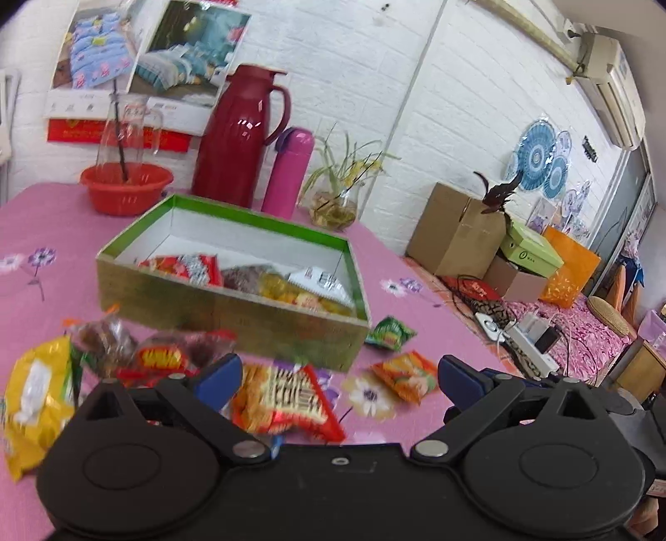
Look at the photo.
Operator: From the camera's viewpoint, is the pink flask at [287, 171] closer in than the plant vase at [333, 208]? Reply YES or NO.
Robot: YES
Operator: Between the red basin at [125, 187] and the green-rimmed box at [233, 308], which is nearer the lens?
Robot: the green-rimmed box
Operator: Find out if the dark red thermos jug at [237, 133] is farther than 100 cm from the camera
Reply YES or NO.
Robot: NO
